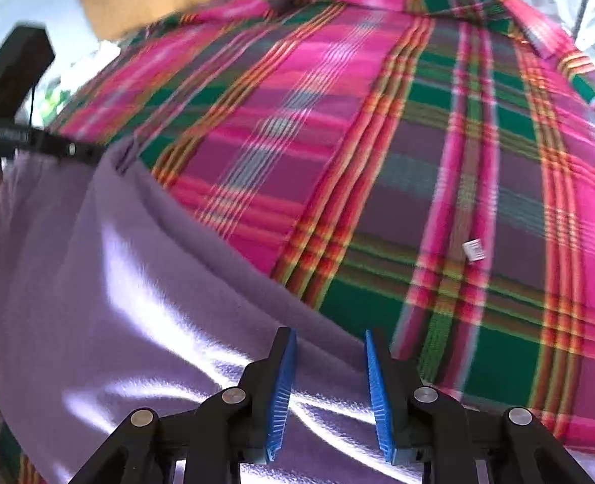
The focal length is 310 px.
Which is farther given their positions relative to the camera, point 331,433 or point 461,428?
point 331,433

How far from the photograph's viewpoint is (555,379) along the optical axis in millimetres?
100

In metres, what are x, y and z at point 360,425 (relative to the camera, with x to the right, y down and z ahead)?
(0.023, 0.071, 0.104)

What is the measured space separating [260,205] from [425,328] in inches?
4.44

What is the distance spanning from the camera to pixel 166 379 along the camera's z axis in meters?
0.126

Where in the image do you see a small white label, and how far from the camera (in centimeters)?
(474, 250), 14.4 centimeters

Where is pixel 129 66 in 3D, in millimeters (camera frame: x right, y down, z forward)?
(-273, -275, 382)

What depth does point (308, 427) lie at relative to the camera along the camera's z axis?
0.110 m

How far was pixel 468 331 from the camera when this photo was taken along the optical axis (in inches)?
4.88

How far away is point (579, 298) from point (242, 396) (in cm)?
17.4

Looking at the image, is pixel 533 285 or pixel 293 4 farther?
pixel 293 4

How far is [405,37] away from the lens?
282 mm

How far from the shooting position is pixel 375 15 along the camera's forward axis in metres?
0.327

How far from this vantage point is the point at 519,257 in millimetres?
137

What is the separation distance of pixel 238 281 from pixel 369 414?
0.280 feet

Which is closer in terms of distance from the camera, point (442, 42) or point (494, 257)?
point (494, 257)

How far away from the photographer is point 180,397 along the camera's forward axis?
0.122 metres

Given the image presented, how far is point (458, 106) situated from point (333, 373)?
215mm
